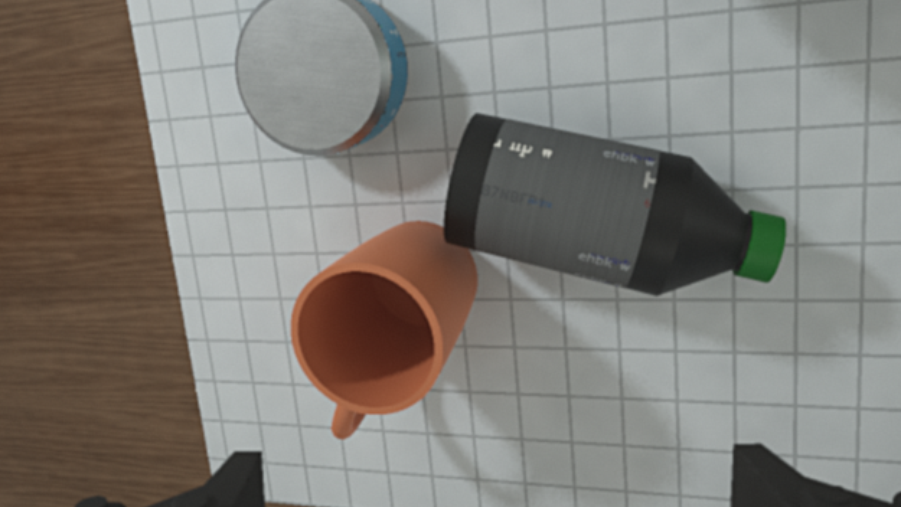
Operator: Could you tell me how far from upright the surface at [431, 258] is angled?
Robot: 2 degrees
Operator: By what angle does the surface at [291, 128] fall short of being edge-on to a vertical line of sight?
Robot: 90 degrees
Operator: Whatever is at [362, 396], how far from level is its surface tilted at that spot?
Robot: 90 degrees
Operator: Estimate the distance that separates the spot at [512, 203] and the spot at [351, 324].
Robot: 12 cm
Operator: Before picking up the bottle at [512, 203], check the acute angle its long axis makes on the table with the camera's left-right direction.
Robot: 10 degrees
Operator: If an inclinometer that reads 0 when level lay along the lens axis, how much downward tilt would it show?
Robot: 68 degrees
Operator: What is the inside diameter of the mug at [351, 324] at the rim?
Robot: 6 cm
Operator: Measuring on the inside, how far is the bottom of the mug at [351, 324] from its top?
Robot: 9 cm
